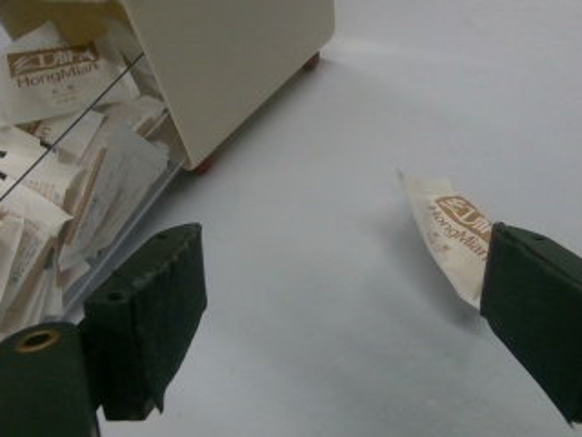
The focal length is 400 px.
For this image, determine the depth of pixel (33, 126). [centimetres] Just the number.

19.1

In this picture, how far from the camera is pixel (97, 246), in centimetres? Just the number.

18.3

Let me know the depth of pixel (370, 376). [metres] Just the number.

0.151

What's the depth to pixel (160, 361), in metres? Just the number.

0.075

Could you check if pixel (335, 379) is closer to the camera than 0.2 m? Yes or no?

yes

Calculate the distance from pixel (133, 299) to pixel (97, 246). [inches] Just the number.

5.2

